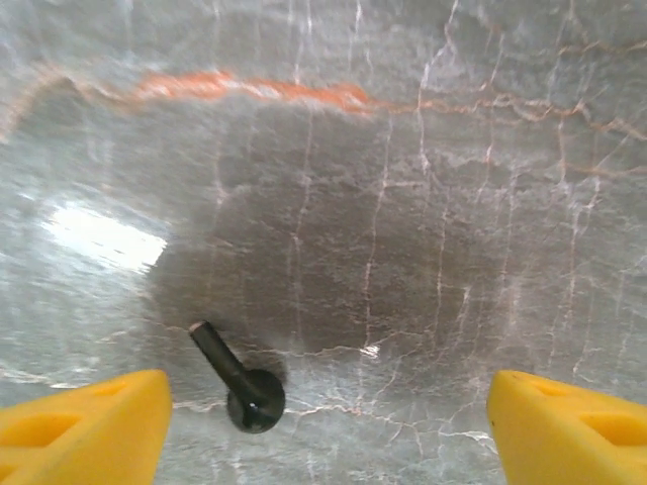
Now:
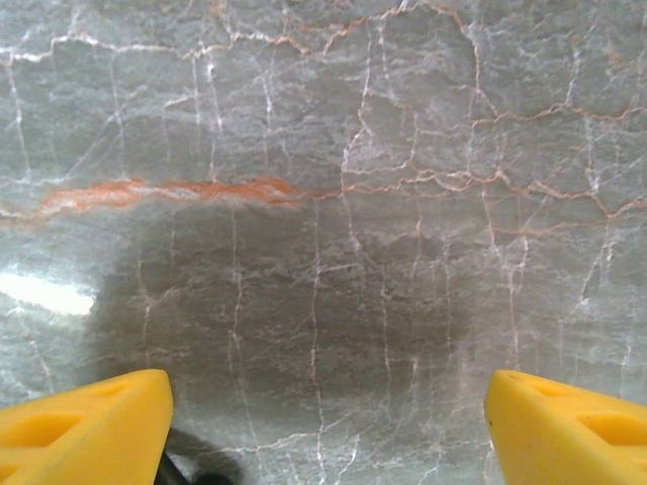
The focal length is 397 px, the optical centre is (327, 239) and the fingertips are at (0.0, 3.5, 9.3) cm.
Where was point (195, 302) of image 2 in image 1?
[264, 201]
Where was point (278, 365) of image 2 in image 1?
[333, 274]
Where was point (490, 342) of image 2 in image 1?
[546, 282]
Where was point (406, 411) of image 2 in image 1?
[451, 341]
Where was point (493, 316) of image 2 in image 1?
[553, 256]
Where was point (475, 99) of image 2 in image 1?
[566, 25]
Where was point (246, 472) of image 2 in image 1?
[289, 376]
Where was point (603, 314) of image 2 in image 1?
out of view
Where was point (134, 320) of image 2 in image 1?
[206, 211]
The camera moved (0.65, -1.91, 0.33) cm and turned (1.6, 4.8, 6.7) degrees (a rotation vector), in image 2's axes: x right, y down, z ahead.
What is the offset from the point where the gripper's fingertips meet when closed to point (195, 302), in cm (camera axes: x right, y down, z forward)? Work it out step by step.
Same point in image 1: (264, 201)
Lens distortion: small
Without the rotation = (264, 201) rotated by (-1.6, -4.8, -6.7) degrees = (226, 221)
Shift in y = 221 - 302 = -81 px
Pixels from centre = 221 - 239 = -18 px
Depth = (focal length * move down - pixels from centre * move ahead) / shift = (397 * (-1.91) - (-18) * 0.33) / (-81) = (-758.27 - (-5.94)) / (-81) = -752.33 / (-81) = 9.3 cm
Right of the camera = (x - centre x) * depth / focal length = (195 - 327) * 9.3 / 397 = -3.1 cm
Down from the camera = (y - centre y) * depth / focal length = (302 - 239) * 9.3 / 397 = 1.5 cm
From the fingertips = (right, down, depth) - fingertips = (-3.1, 1.5, 9.3) - (0.0, 3.5, 9.3) = (-3.1, -2.0, 0.0) cm
Between the fingers? no
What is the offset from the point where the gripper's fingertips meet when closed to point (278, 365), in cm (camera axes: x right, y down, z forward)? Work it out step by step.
Same point in image 1: (333, 274)
Lens distortion: small
Without the rotation = (333, 274) rotated by (-1.6, -4.8, -6.7) degrees = (304, 286)
Shift in y = 286 - 365 = -79 px
Pixels from centre = 286 - 239 = 47 px
Depth = (focal length * move down - pixels from centre * move ahead) / shift = (397 * (-1.91) - 47 * 0.33) / (-79) = (-758.27 - 15.51) / (-79) = -773.78 / (-79) = 9.8 cm
Right of the camera = (x - centre x) * depth / focal length = (278 - 327) * 9.8 / 397 = -1.2 cm
Down from the camera = (y - centre y) * depth / focal length = (365 - 239) * 9.8 / 397 = 3.1 cm
From the fingertips = (right, down, depth) - fingertips = (-1.2, 3.1, 9.8) - (0.0, 3.5, 9.3) = (-1.2, -0.4, 0.5) cm
Between the fingers? maybe
